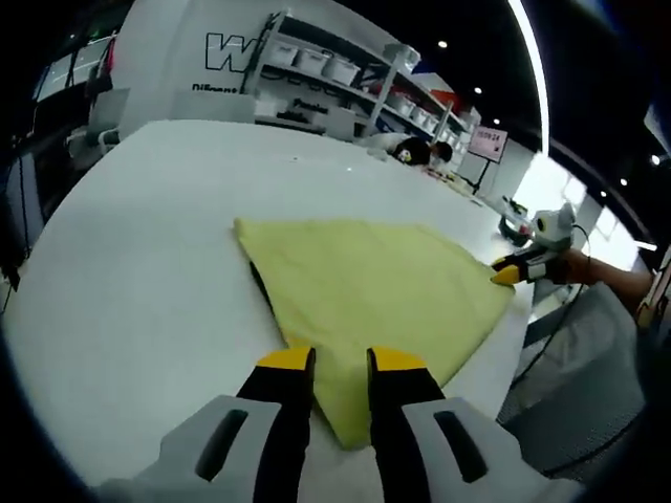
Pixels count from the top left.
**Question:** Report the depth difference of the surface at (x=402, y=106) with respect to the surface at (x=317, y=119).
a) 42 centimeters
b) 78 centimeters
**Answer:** a

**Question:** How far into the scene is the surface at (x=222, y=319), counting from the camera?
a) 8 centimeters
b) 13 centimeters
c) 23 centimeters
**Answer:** b

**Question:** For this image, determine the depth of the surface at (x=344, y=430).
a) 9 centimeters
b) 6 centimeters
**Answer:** a

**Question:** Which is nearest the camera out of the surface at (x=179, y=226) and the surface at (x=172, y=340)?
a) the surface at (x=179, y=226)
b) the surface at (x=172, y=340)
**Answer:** b

